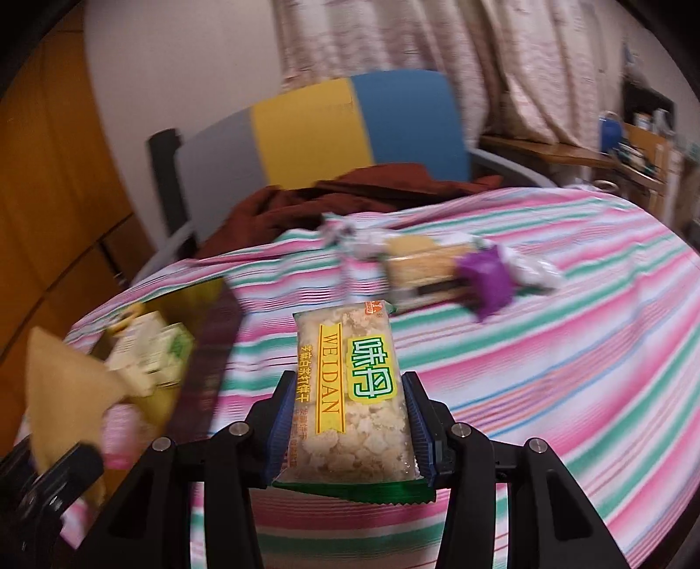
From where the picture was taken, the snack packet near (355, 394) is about 10.6 centimetres away.
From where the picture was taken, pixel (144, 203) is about 109.3 centimetres away.
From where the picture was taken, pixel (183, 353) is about 27.6 centimetres away.
